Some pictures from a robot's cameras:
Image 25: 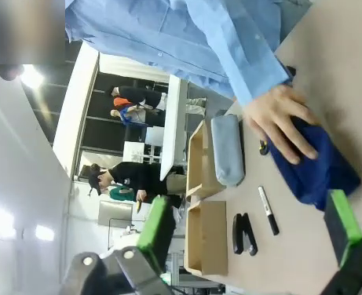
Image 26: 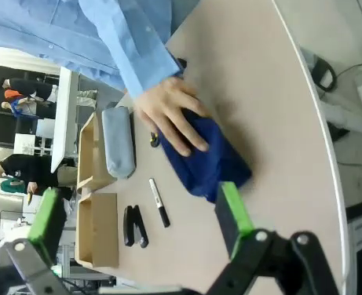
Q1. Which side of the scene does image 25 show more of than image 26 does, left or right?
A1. left

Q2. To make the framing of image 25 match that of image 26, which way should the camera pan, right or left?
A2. right

